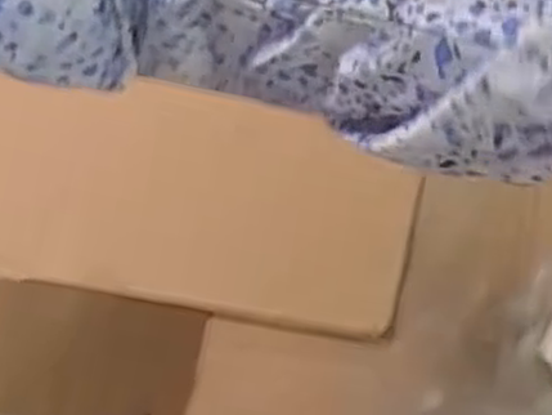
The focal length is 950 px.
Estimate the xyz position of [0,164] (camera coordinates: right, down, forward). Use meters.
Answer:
(-0.168, -0.028, 0.617)

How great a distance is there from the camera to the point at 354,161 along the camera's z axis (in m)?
0.557

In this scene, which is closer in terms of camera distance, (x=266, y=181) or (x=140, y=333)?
(x=266, y=181)

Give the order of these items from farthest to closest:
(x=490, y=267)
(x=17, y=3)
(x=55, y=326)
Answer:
(x=55, y=326), (x=490, y=267), (x=17, y=3)

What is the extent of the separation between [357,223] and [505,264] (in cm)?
9.0

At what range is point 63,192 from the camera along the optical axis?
1.955 feet

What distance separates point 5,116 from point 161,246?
0.140 m

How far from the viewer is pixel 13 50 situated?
0.321 metres

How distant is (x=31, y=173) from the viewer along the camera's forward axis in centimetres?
60.8

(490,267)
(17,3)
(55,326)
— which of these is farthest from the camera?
(55,326)

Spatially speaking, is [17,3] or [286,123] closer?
[17,3]

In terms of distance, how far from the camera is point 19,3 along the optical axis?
313 mm

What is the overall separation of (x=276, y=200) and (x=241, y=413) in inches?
4.71

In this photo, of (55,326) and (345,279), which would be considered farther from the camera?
(55,326)

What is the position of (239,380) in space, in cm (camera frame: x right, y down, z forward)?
(-1.9, 9.7, 55.8)

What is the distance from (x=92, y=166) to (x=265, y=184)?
108 millimetres

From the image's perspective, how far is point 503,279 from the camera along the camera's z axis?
0.552m

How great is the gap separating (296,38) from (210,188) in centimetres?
28.5

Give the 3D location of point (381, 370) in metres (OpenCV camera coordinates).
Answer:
(0.061, 0.093, 0.556)

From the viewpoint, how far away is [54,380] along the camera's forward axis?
3.986 feet

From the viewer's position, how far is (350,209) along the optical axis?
1.839ft

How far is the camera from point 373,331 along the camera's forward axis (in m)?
0.561

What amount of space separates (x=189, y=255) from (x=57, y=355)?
680 millimetres
